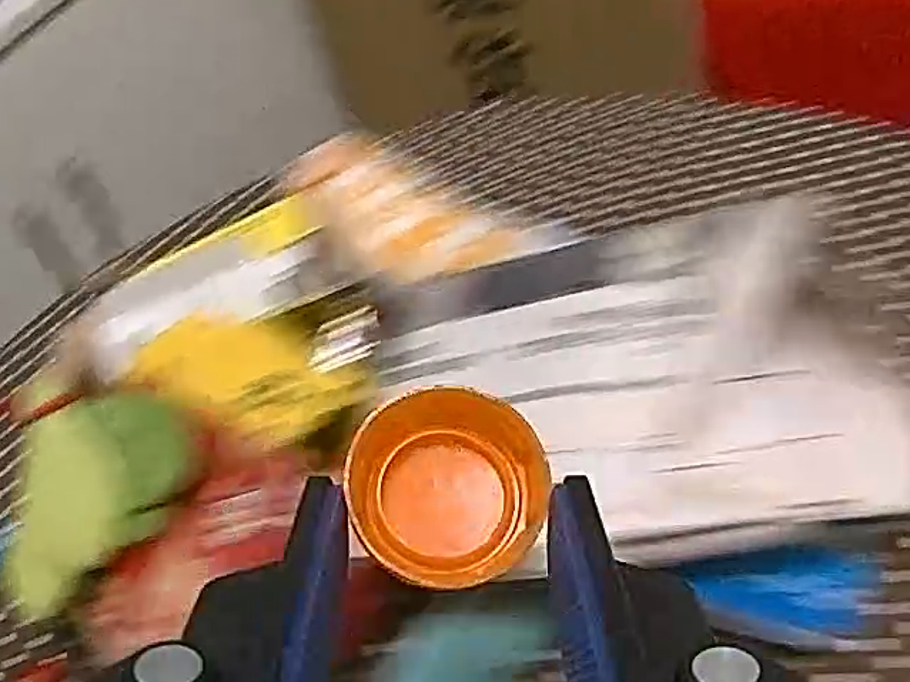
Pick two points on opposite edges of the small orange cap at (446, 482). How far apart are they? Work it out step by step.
Actual size: about 3.0 cm
Edges: (421, 388), (475, 585)
Size in pixels = sqrt((475 - 421)^2 + (585 - 388)^2) = 204 px
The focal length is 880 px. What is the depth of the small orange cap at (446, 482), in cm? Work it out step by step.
Distance from the camera = focal length * actual size / size in pixels = 880 * 3.0 / 204 = 12.9 cm
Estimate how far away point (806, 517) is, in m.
0.188
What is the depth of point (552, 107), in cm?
43.4
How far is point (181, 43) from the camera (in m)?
0.917
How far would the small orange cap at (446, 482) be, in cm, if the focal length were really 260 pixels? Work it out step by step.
Distance from the camera = focal length * actual size / size in pixels = 260 * 3.0 / 204 = 3.8 cm
